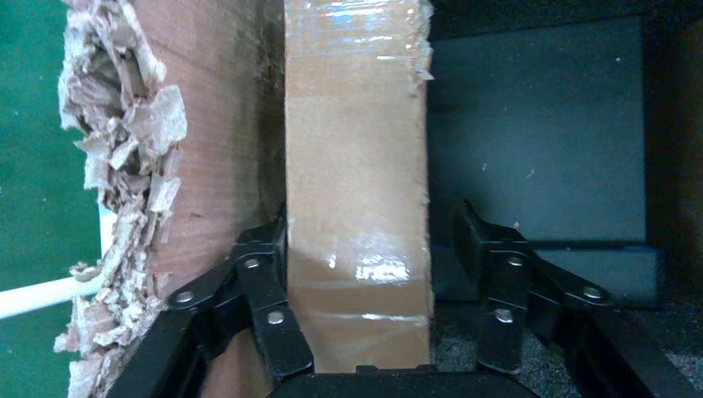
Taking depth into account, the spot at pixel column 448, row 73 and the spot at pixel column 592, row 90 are 108 millimetres apart.
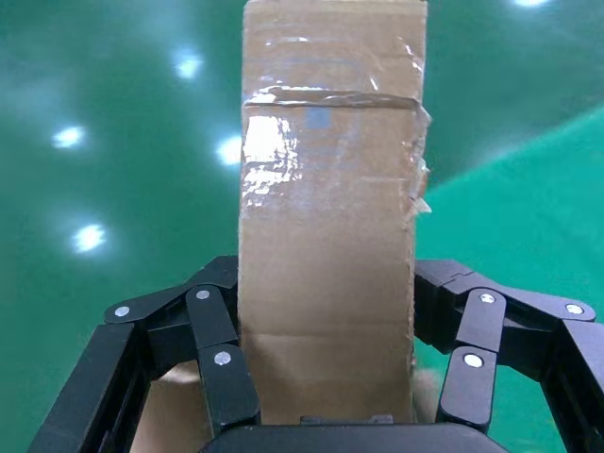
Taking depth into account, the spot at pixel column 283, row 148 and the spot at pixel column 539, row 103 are 665 millimetres apart.
